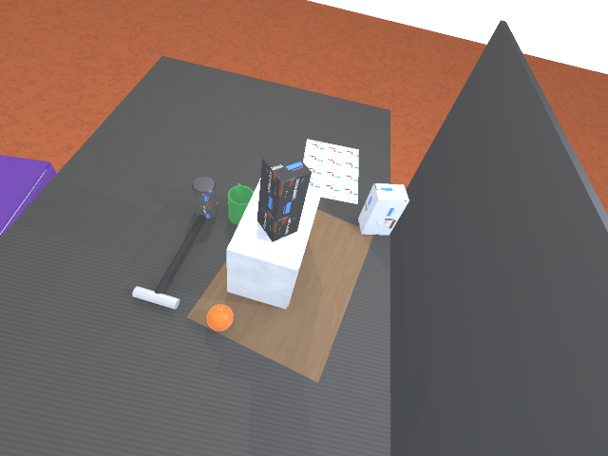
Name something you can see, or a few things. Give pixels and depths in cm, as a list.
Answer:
- hammer (171, 272): 91.0 cm
- box (383, 209): 103.0 cm

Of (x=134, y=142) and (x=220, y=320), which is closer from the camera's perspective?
(x=220, y=320)

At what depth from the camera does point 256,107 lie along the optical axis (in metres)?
1.448

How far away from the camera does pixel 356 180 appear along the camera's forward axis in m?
1.274

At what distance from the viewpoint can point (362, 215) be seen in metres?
1.119

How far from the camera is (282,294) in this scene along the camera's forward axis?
868 mm

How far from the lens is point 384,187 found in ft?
3.359

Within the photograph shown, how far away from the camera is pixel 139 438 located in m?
0.704

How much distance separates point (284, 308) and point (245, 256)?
0.224 meters

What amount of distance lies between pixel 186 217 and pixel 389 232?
24.88 inches

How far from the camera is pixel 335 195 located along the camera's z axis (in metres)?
1.212

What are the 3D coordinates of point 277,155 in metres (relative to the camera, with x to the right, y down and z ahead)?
(-0.052, -0.144, 0.696)

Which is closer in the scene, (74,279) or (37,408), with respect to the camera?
(37,408)

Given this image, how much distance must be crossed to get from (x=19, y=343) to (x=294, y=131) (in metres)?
1.066

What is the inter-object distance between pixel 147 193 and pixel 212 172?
216mm

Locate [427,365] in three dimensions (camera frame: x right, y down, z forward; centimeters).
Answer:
(43.7, 48.4, 123.5)

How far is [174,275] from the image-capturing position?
91.6 cm

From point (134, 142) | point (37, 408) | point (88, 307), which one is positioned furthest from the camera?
point (134, 142)
